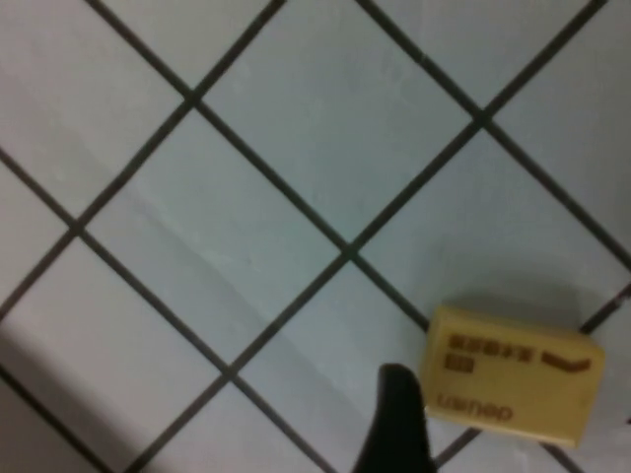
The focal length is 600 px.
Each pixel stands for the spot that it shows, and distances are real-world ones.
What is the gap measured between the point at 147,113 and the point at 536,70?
0.111 m

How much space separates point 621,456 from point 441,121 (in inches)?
4.32

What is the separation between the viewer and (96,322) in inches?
7.28

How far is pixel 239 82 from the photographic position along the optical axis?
0.175m

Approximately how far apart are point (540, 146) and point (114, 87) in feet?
0.408

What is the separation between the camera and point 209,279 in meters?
0.181

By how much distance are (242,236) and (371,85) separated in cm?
5.8

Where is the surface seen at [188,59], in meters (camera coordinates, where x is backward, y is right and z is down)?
(-0.176, -0.037, -0.056)

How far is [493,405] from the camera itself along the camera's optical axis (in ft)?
0.512

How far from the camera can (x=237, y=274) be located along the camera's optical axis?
0.590ft

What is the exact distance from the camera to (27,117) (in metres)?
0.182

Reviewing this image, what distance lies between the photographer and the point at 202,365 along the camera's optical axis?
0.183 meters

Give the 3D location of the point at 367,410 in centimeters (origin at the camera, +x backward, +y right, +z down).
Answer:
(-18.0, 1.6, 4.8)

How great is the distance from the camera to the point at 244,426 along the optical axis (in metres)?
0.183

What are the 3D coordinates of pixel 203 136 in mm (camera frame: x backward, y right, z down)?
(-177, -33, -33)

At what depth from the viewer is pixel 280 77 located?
0.570 feet

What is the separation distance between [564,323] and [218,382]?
10.3 centimetres

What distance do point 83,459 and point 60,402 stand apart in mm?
20
